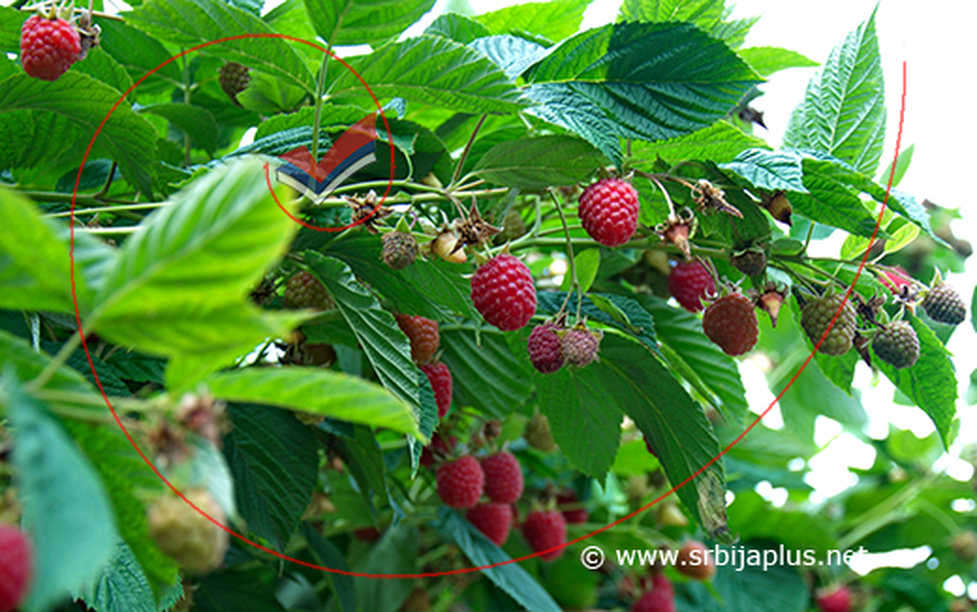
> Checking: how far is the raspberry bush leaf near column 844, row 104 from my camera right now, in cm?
40.4 centimetres
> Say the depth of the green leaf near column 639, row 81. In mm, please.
366 millimetres
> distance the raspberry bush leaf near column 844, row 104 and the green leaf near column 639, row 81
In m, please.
0.083 metres
